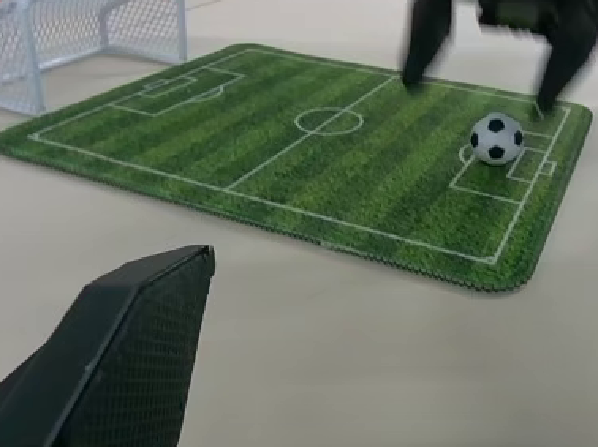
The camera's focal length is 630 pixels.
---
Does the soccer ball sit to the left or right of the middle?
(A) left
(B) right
(B)
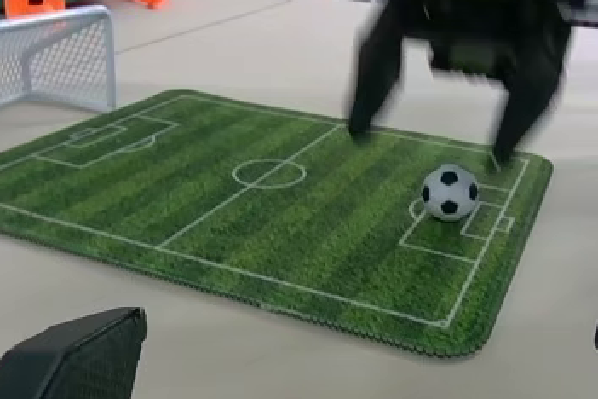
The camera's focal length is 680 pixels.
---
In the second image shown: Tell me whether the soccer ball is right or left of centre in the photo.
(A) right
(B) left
(A)
